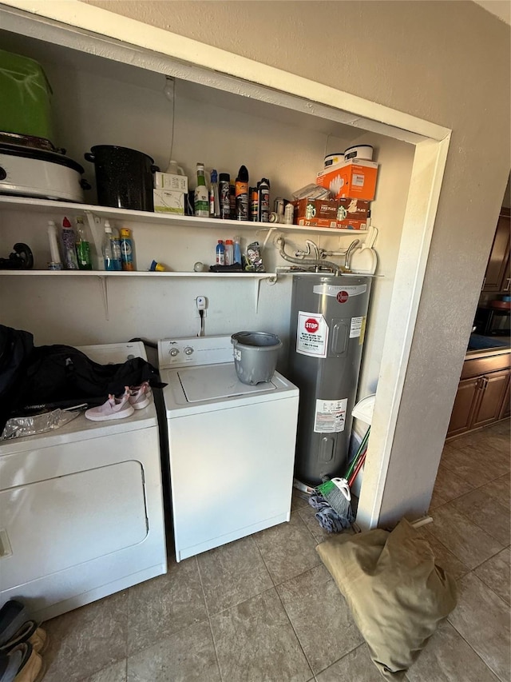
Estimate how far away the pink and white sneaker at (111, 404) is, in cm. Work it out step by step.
Edges: (85, 417), (130, 396)
Physical span across the view ≈ 20.1 cm
Apparent span = sqrt((130 - 85)^2 + (417 - 396)^2) = 50 px
Focal length ≈ 290 px
Distance from the camera = focal length * physical span / apparent span = 290 * 20.1 / 50 = 116.6 cm
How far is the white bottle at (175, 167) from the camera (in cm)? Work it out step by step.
Edges: (165, 171), (184, 171)
Physical span across the view ≈ 10.0 cm
Apparent span = 184 - 165 = 19 px
Distance from the camera = focal length * physical span / apparent span = 290 * 10.0 / 19 = 152.6 cm
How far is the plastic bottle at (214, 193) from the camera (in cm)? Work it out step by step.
Edges: (212, 169), (215, 218)
Physical span across the view ≈ 26.5 cm
Apparent span = sqrt((215 - 212)^2 + (218 - 169)^2) = 49 px
Distance from the camera = focal length * physical span / apparent span = 290 * 26.5 / 49 = 156.8 cm
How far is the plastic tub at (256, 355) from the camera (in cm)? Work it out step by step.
Edges: (256, 331), (256, 385)
Physical span across the view ≈ 27.6 cm
Apparent span = 385 - 331 = 54 px
Distance from the camera = focal length * physical span / apparent span = 290 * 27.6 / 54 = 148.2 cm
